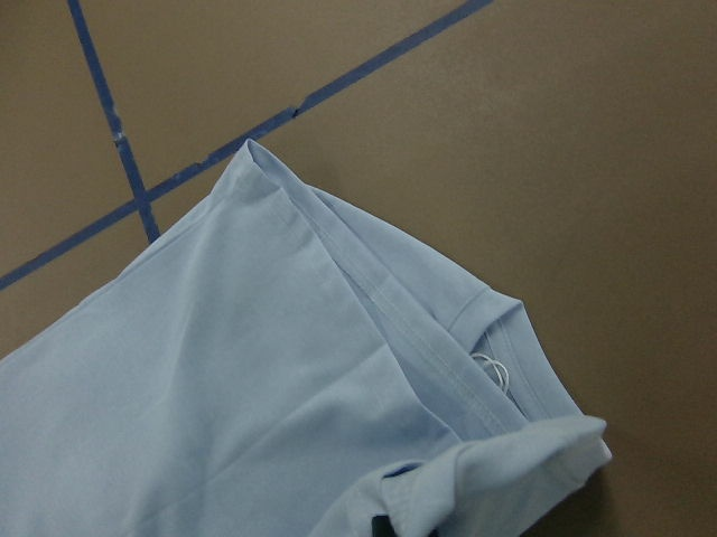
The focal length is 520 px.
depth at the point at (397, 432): 280 mm
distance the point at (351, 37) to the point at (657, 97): 198 mm
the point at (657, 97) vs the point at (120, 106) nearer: The point at (657, 97)
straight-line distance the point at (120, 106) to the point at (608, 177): 349 mm
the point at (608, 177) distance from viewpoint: 291 mm
